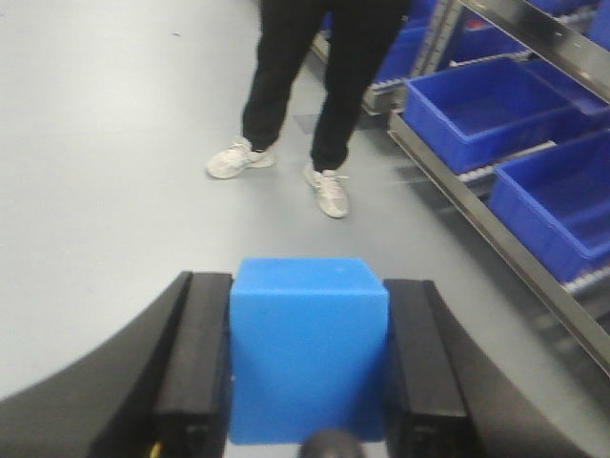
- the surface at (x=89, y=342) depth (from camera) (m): 1.17
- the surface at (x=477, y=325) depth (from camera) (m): 1.51
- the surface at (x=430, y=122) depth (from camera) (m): 1.52
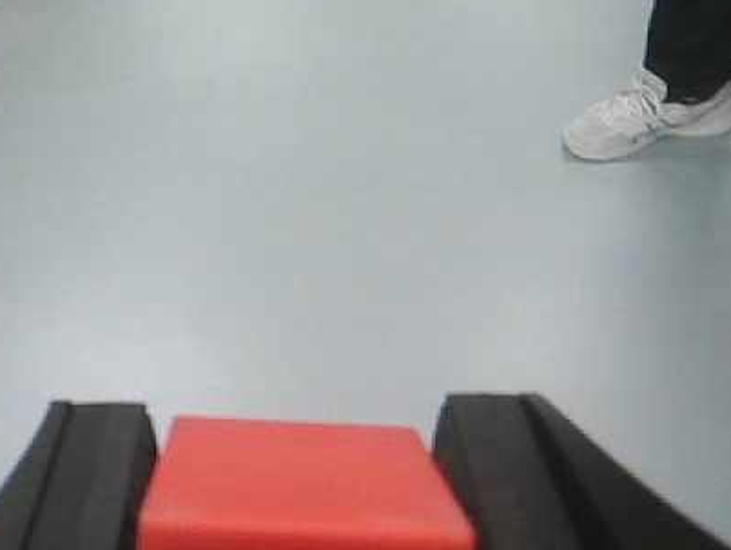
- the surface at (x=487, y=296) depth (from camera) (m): 1.26
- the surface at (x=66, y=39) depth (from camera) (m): 2.09
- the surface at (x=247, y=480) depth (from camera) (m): 0.10
